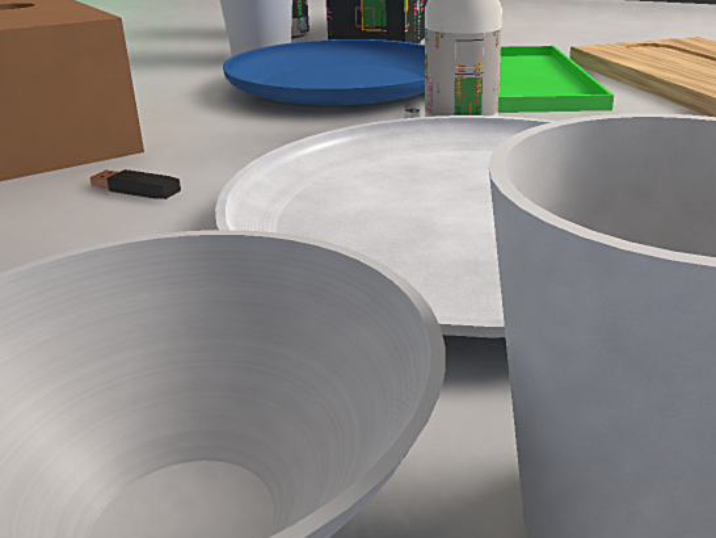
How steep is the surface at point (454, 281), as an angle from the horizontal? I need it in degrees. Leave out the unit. 0
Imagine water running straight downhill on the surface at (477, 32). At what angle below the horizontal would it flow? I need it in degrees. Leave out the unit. 89
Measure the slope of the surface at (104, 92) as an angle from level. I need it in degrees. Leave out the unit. 90
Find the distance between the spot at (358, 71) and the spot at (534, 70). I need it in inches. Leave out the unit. 5.8
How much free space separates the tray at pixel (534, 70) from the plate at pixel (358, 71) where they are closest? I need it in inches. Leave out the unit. 0.5
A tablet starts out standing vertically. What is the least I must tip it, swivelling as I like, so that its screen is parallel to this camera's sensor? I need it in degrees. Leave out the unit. 28
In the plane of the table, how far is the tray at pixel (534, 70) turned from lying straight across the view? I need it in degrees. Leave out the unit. 89
